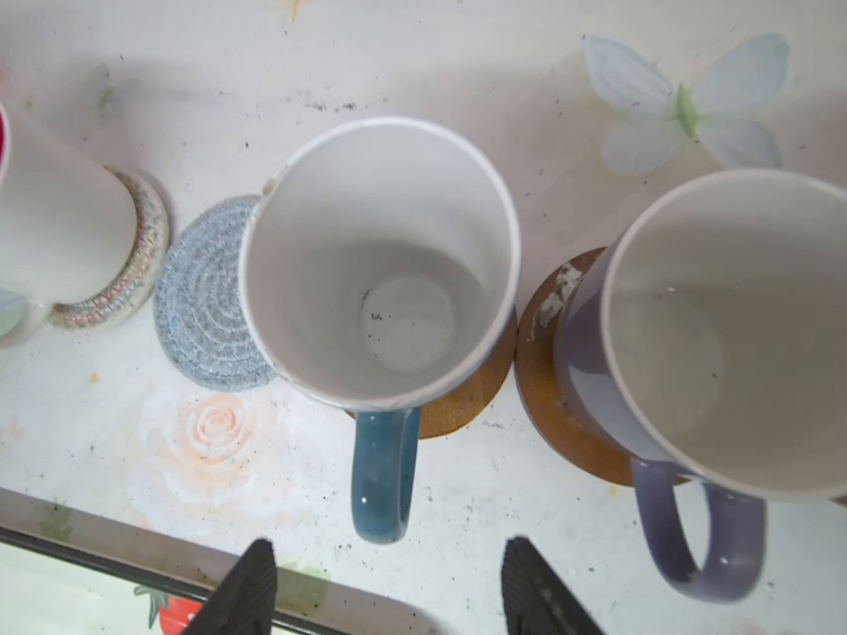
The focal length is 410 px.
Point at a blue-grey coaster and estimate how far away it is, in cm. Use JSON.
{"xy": [209, 348], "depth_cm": 24.1}
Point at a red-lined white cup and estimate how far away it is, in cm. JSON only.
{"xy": [20, 199], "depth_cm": 18.8}
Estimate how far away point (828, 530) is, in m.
0.186
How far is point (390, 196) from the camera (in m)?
0.154
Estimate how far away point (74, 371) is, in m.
0.259
